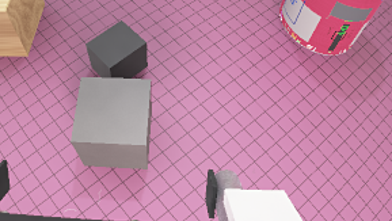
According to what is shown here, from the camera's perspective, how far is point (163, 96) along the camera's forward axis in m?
0.278

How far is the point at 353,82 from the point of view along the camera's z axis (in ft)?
0.999

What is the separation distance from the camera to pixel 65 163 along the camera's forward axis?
24.8cm

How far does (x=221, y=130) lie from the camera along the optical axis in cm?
27.0

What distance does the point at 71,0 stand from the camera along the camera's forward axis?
316 millimetres

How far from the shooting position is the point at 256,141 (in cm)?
26.9

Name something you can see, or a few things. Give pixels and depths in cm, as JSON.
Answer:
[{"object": "cube", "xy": [113, 122], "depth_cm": 21.7}, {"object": "block", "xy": [118, 52], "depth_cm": 25.6}]

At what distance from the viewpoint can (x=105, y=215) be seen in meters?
0.234

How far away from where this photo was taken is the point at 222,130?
0.271 metres
